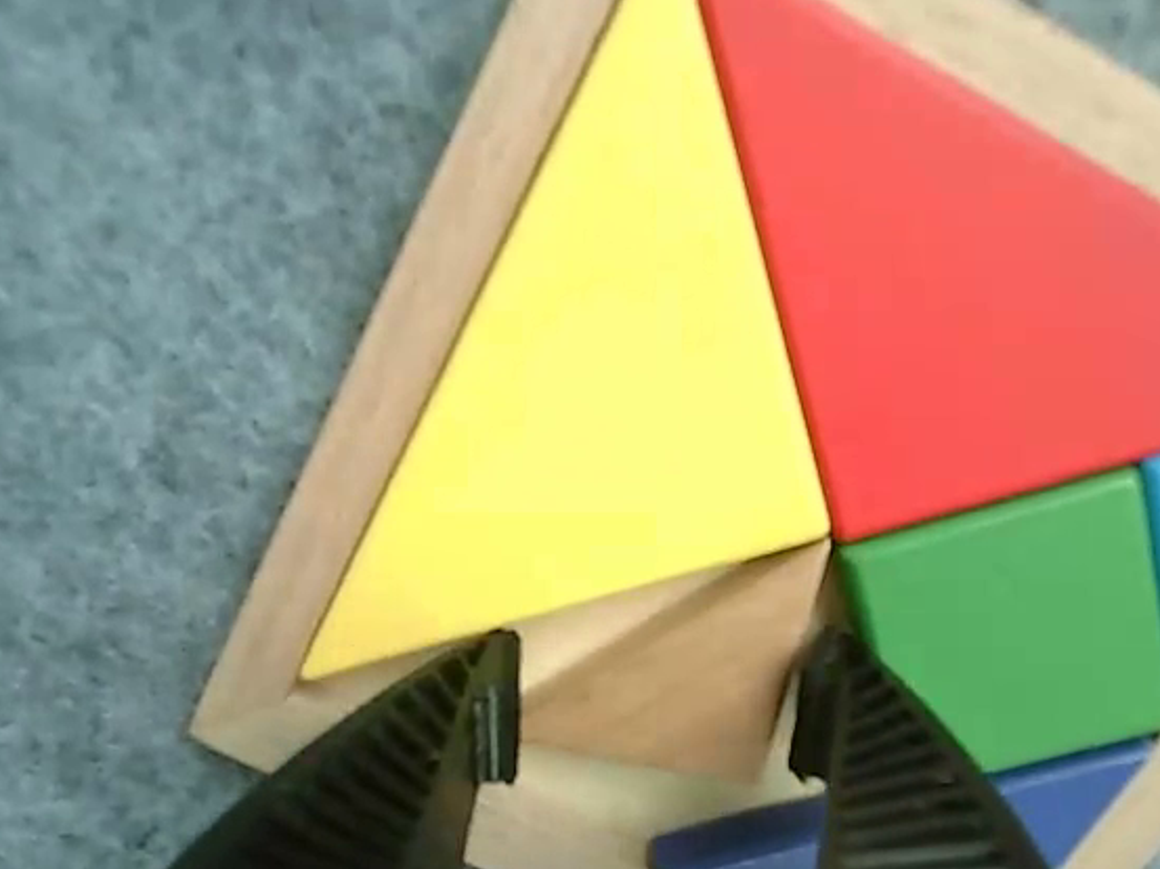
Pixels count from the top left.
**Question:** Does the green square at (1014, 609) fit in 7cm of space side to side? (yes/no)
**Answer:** Yes.

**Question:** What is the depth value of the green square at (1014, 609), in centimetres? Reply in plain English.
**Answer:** The z-distance from the camera to the green square at (1014, 609) is 11.2cm.

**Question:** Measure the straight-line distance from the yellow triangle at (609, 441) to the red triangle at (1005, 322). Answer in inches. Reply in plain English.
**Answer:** The distance separating the yellow triangle at (609, 441) and the red triangle at (1005, 322) is roughly 1.8in.

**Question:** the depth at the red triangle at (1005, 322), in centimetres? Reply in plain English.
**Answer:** In this image, the depth of the red triangle at (1005, 322) is roughly 10.3cm.

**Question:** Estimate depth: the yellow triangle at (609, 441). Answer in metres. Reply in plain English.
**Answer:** The z-distance from the camera to the yellow triangle at (609, 441) is 0.109m.

